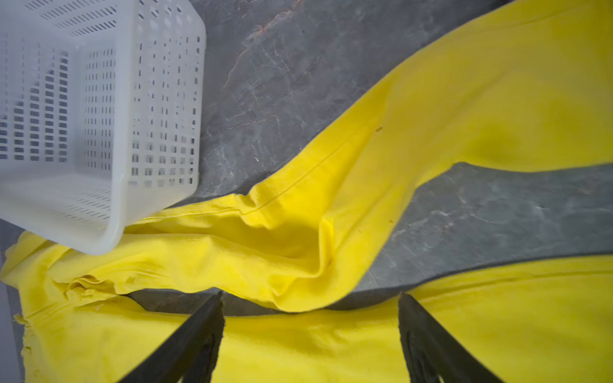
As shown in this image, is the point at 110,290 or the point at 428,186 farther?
the point at 110,290

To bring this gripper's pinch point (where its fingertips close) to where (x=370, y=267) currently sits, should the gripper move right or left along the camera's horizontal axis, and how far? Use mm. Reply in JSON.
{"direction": "right", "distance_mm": 58}

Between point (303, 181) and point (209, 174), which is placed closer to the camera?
point (303, 181)

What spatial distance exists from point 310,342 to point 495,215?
183 mm

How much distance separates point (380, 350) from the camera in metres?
0.178

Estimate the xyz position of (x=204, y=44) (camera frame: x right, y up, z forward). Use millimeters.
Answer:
(-118, 155, 247)

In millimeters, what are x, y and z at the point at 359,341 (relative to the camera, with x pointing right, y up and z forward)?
(46, -122, 183)

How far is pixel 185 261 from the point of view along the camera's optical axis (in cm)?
23.7

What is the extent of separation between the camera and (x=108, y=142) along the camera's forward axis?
12.48 inches

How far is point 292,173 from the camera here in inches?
8.36

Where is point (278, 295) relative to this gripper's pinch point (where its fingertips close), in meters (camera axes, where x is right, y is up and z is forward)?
(-0.026, -0.042, 0.104)

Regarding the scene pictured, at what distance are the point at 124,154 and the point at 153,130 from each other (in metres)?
0.040

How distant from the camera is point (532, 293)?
15.3 cm

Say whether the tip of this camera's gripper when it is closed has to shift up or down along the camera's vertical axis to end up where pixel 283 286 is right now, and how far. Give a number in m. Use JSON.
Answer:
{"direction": "down", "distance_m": 0.033}

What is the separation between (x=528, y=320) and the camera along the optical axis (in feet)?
0.505

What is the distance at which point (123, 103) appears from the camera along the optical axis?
154mm

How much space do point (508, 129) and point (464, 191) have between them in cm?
4.8

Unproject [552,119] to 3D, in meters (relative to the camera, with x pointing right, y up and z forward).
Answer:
(0.154, 0.040, 0.134)

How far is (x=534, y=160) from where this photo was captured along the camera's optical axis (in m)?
0.143

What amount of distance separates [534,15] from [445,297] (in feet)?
0.638

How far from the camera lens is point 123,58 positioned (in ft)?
0.495

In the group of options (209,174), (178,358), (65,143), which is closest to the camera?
(178,358)

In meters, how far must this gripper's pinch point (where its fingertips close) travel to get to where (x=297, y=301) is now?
0.107

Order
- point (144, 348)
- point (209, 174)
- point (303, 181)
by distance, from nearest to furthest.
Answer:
1. point (303, 181)
2. point (209, 174)
3. point (144, 348)

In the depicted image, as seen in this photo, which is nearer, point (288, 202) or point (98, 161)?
point (288, 202)

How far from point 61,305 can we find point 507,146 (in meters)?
0.584

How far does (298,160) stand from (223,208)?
0.105m
